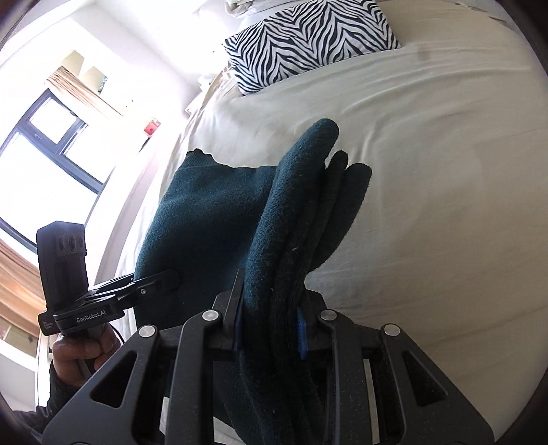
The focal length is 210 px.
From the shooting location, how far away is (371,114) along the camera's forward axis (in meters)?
0.30

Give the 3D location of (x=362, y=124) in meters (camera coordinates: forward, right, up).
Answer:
(0.300, 0.155, 0.164)

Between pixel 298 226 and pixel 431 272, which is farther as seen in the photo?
pixel 431 272

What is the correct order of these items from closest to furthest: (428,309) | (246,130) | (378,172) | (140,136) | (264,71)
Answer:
(428,309), (378,172), (246,130), (264,71), (140,136)

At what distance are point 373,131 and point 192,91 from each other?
2.78m

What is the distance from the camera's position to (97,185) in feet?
7.04

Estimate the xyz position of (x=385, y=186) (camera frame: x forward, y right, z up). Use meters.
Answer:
(0.239, 0.148, 0.047)

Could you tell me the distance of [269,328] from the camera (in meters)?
0.08

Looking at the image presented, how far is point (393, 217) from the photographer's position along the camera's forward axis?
0.711ft

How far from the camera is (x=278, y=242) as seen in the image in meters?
0.09

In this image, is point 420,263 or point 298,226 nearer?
point 298,226

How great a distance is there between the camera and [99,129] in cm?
194.3

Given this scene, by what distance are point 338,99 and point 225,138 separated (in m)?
0.30

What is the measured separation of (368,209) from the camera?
0.782 feet

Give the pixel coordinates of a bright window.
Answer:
[41,144]

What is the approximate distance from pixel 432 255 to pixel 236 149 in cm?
41.7

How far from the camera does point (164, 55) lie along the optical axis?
1703mm

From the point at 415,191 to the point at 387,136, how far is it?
10.7 cm
